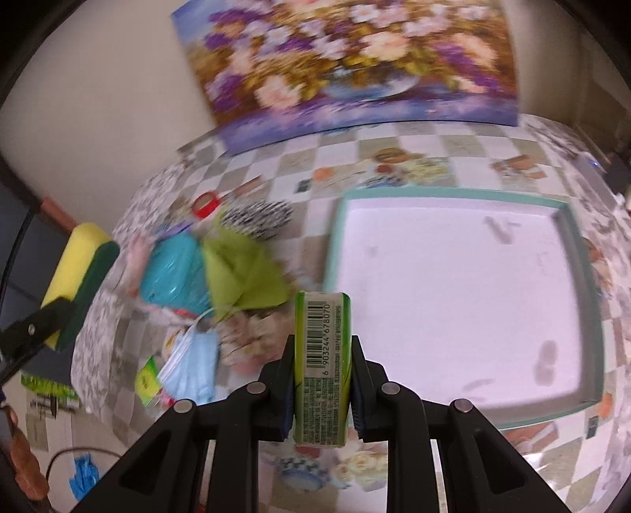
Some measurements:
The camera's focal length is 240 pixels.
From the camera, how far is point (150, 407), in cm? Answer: ~25.2 centimetres
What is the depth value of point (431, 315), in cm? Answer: ~20.4 centimetres
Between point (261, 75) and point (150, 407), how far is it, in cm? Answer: ~56.9 centimetres
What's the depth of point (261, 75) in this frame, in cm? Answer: ~31.0 centimetres
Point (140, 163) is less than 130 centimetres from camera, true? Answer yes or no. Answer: yes
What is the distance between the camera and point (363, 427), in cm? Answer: ~6.4 centimetres
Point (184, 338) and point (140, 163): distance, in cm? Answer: ~71.0 centimetres
